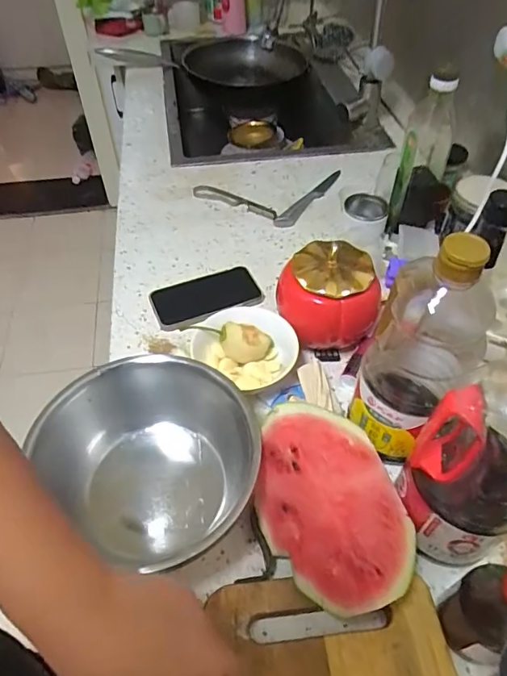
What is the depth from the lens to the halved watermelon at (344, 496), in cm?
42.6
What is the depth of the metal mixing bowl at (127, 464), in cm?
47.4
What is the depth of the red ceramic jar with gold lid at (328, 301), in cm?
59.0
